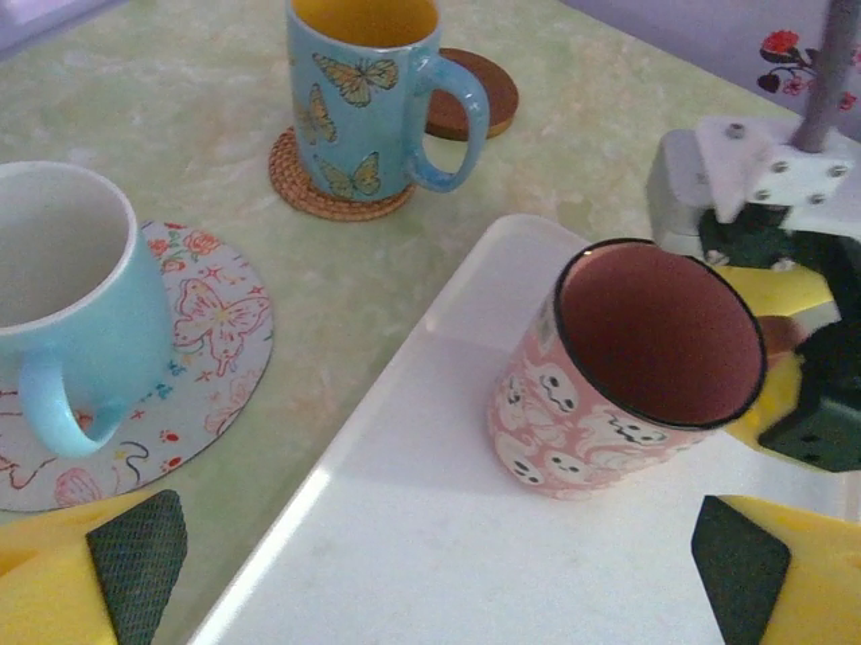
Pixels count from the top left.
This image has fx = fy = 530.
* **vertical error from the gripper axis to the bare brown coaster at column 499, row 101, wrist view:** Up 1.9 centimetres
* **sideways alignment to the butterfly mug at column 362, row 82:** Left 4.2 centimetres
* **the floral coaster at column 202, row 350 side relative to gripper (left/right):** Left
* **the butterfly mug at column 362, row 82 vertical offset from gripper line, end-effector frame:** Up 4.7 centimetres
* **the woven coaster at column 342, row 210 side relative to gripper (left/right):** Left
* **left or right from the gripper to the bare brown coaster at column 499, row 101:** Right
